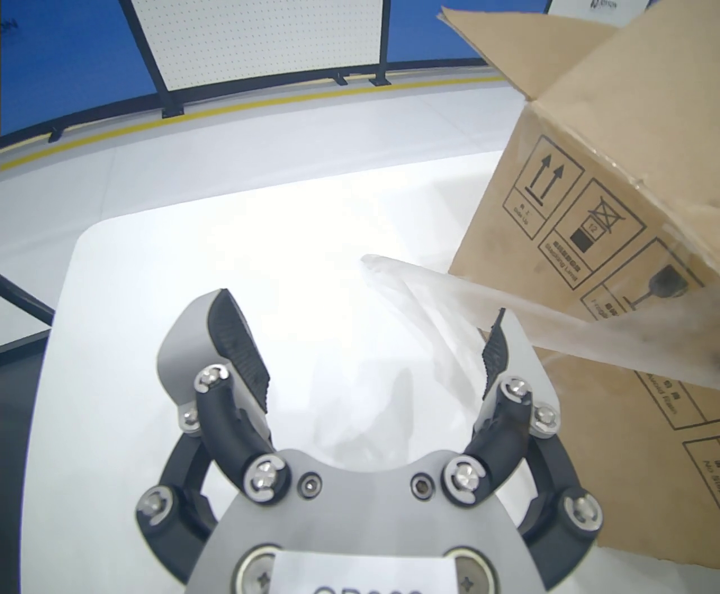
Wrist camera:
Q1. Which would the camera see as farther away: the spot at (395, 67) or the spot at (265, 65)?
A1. The spot at (395, 67).

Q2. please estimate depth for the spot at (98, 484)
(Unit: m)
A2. 0.17 meters.

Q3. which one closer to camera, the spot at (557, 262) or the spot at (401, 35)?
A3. The spot at (557, 262).

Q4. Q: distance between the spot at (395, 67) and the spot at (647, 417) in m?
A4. 2.68 meters.

